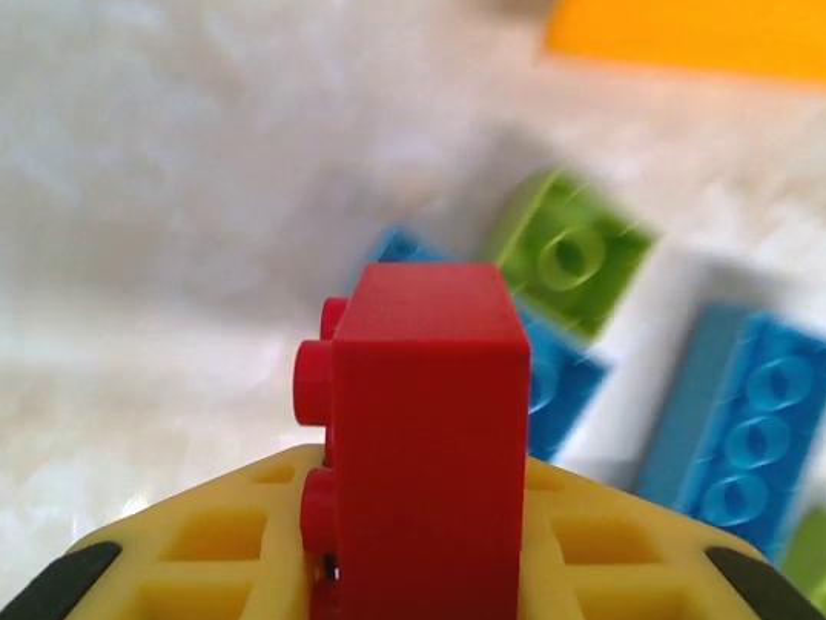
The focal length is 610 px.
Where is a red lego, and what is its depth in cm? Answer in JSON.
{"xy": [415, 375], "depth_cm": 5.9}
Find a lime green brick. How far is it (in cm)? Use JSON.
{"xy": [565, 249], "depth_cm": 14.8}
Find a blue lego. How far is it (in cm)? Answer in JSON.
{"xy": [757, 379], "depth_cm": 15.4}
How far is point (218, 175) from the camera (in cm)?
15.3
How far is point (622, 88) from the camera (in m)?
0.166
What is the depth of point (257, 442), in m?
0.159
